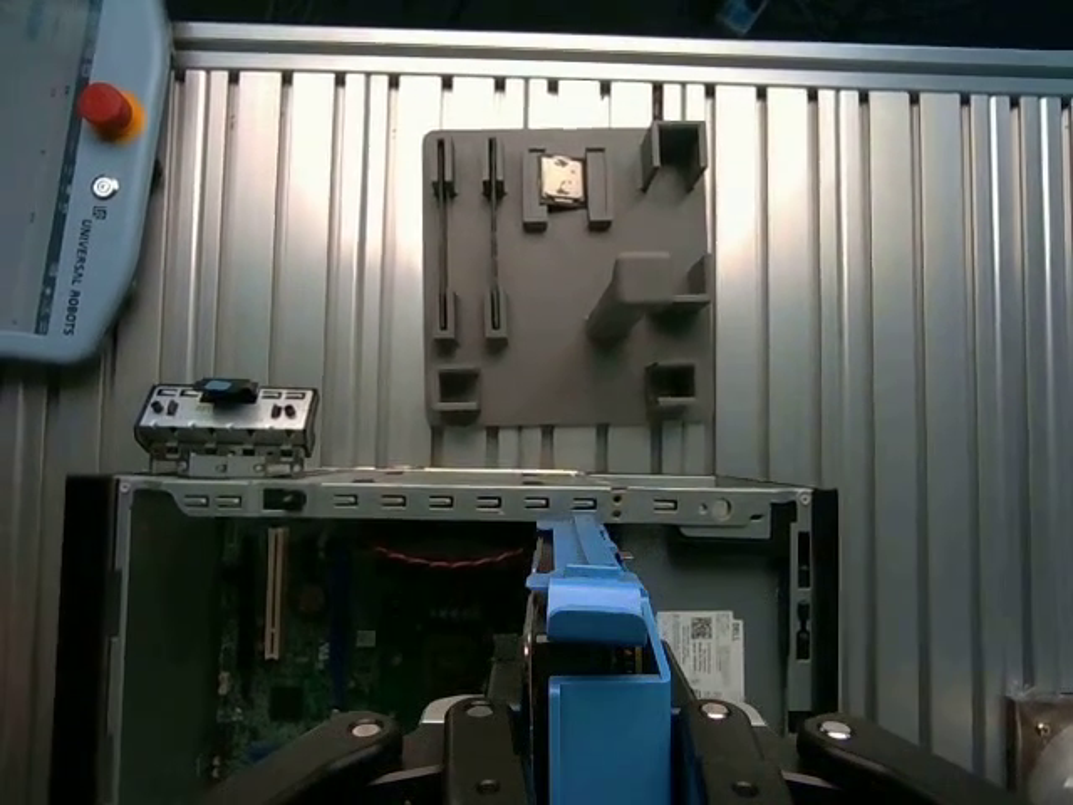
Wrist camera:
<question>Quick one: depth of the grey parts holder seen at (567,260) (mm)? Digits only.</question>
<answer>482</answer>
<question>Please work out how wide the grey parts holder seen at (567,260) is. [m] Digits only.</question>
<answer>0.202</answer>
